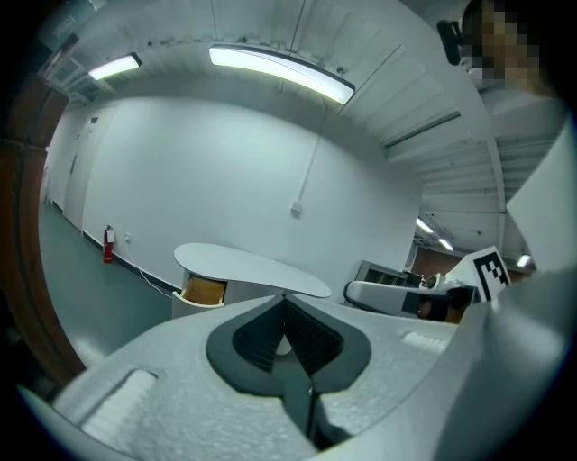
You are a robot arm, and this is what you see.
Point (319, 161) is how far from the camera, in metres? Maybe 1.36 m.
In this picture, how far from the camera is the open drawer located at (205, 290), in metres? It's about 0.78 m away.
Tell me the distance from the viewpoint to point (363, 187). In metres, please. Around 1.49 m.
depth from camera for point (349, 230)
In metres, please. The camera is 1.51 m from point (349, 230).
